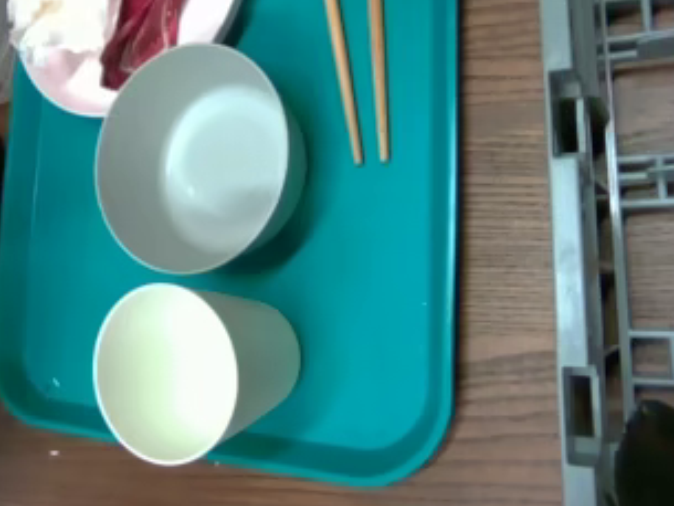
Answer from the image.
The breadth of the small white cup at (197, 356) is about 9 cm.
